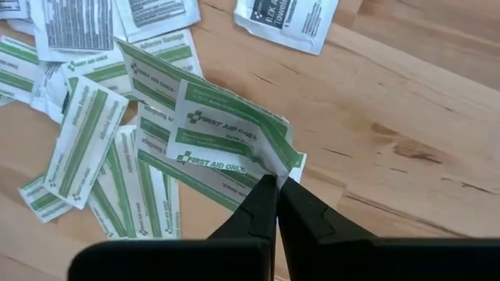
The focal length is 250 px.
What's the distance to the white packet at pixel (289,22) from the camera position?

15.2 centimeters

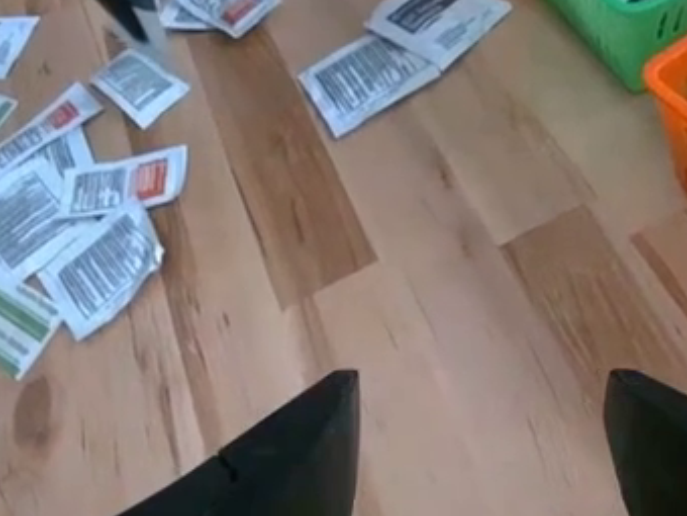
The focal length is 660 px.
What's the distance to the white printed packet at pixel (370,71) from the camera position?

31.1 centimeters

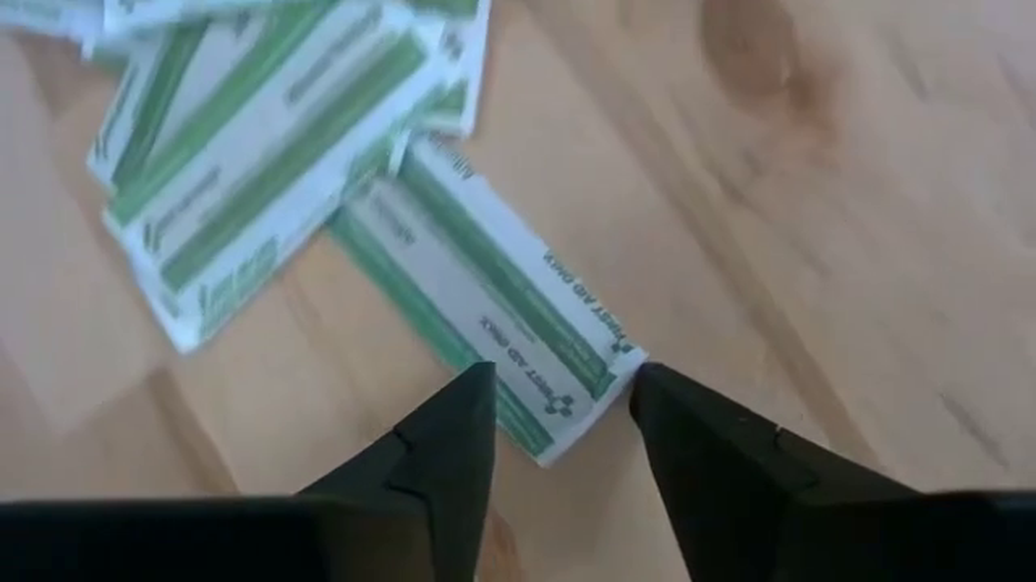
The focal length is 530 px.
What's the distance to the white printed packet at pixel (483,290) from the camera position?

11.6 centimeters

